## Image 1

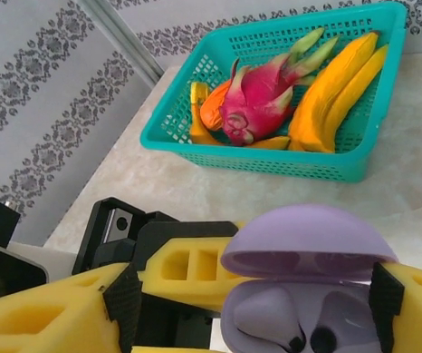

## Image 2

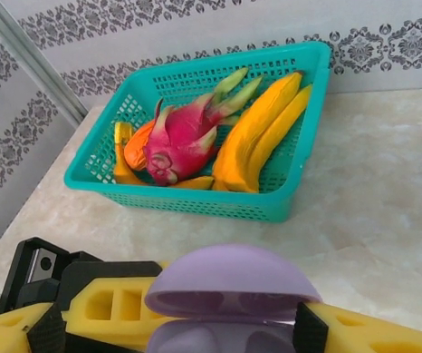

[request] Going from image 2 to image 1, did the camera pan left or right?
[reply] left
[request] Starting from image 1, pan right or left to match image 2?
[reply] right
